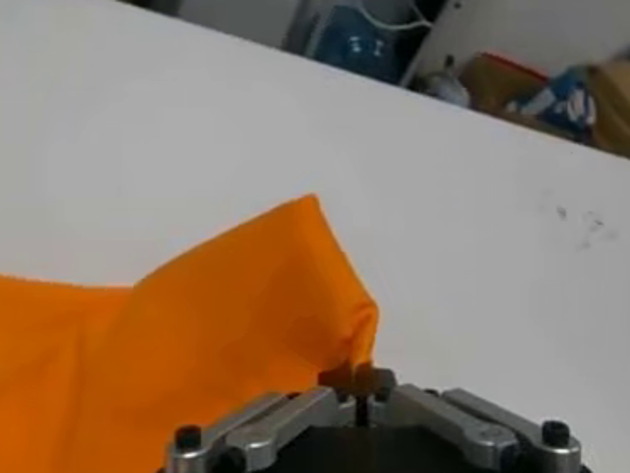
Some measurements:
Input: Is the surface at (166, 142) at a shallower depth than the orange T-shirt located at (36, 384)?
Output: no
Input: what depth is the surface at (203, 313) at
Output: Measured from the camera, the surface at (203, 313) is 27.2 cm away.
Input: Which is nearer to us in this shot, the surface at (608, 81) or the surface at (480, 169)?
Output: For the surface at (608, 81) versus the surface at (480, 169), closer to the camera is the surface at (480, 169).
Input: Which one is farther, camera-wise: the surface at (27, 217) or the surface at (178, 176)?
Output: Seen from the camera, of the surface at (27, 217) and the surface at (178, 176) the further one is the surface at (178, 176).
